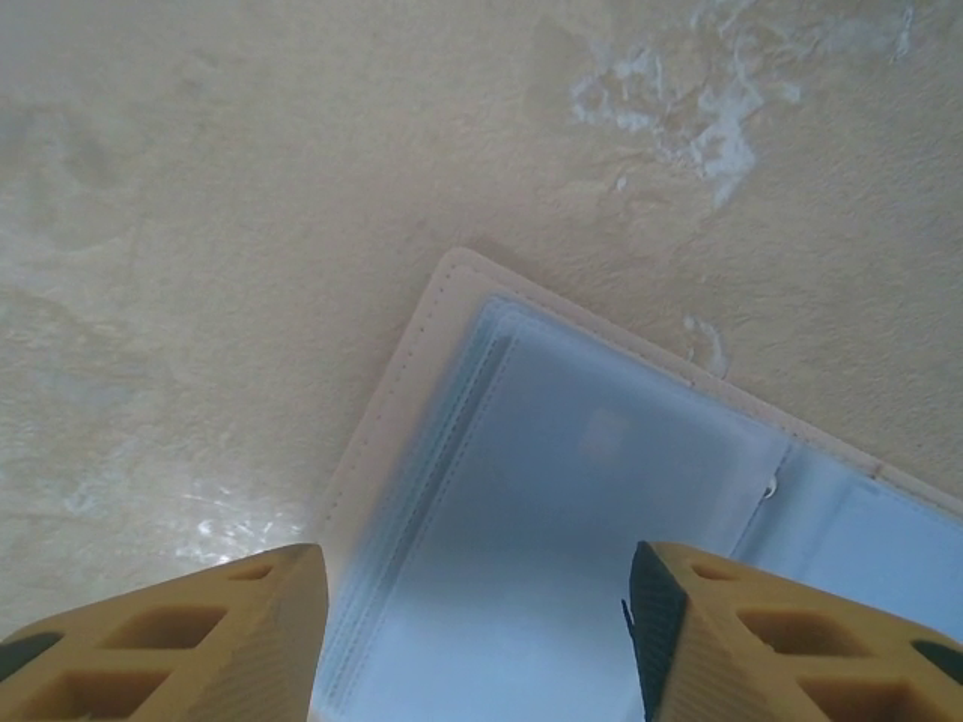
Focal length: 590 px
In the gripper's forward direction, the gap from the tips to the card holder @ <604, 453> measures 0.035 m.
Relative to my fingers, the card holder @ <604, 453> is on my right.
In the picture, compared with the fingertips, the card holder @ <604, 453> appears higher.
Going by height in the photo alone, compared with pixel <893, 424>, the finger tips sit lower.
